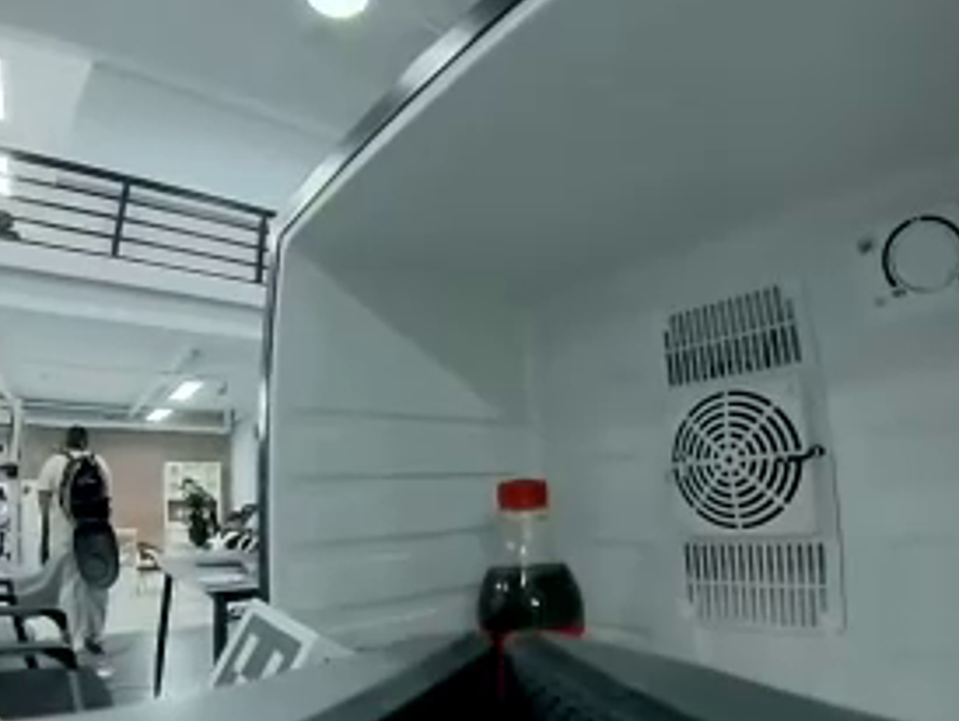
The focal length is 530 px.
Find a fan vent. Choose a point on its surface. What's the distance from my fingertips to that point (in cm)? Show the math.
Where the fingertips would meet: pixel (474, 626), depth: about 10.7 cm
Fan vent: pixel (740, 456), depth: about 30.5 cm
Ahead = object depth - fingertip depth = 30.5 - 10.7 = 19.8 cm
Right of the fingertips: about 14.9 cm
Down from the fingertips: about -0.5 cm
Straight-line distance = sqrt(ahead^2 + right^2 + down^2) = sqrt(19.8^2 + 14.9^2 + (-0.5)^2) = 24.8 cm
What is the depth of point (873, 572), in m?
0.242
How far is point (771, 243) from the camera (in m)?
0.300
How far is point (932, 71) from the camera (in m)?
0.160
